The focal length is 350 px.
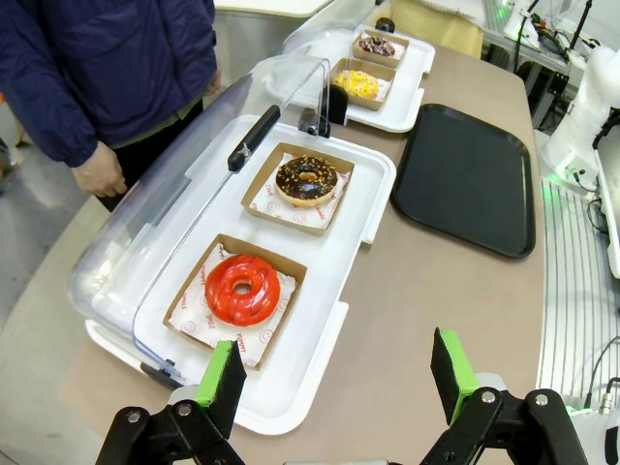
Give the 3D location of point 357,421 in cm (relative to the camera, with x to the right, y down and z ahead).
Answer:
(5.5, 21.3, 36.6)

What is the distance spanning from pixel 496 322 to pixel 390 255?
185mm

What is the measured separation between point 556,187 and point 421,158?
506 mm

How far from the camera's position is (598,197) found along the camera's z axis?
0.771m

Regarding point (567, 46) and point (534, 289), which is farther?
point (567, 46)

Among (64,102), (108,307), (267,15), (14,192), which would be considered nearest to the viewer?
(108,307)

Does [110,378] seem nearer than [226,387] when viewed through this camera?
No

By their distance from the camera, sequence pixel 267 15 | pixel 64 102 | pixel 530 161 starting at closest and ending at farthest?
1. pixel 64 102
2. pixel 530 161
3. pixel 267 15

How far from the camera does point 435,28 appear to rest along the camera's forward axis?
106.8 centimetres

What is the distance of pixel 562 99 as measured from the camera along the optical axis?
4.866ft

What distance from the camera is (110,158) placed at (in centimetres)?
58.2

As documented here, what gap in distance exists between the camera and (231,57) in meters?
1.377

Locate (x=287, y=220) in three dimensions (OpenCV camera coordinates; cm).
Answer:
(-3.2, -2.4, 48.6)

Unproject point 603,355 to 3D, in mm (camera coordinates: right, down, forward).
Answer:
(620, 248, 524)

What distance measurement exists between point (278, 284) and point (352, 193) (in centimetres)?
20.5

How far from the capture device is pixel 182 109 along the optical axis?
0.672 metres

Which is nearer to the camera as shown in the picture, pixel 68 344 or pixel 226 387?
pixel 226 387

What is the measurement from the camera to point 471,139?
65.6 centimetres

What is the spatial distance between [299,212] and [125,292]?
0.994ft

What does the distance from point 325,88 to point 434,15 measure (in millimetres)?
854

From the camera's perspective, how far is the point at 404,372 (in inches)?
15.80

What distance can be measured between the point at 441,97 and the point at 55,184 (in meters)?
1.979

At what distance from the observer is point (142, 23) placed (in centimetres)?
45.3
